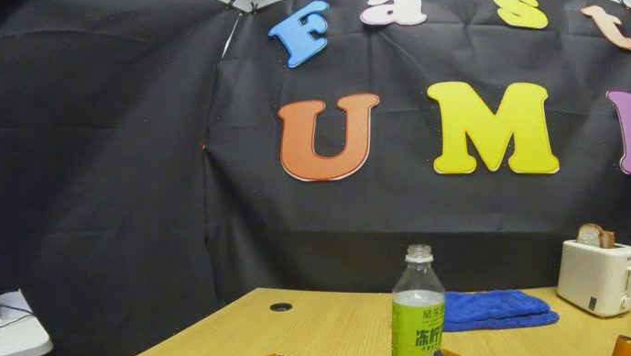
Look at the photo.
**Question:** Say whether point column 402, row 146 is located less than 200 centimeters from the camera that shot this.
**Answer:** yep

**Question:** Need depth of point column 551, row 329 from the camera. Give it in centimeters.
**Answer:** 31.6 centimeters

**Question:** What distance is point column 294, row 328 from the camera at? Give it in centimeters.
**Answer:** 47.6 centimeters

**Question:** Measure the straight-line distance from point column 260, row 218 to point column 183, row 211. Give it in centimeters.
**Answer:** 24.4 centimeters

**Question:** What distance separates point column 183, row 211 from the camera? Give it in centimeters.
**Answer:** 82.1 centimeters

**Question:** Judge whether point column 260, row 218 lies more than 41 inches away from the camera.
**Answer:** nope

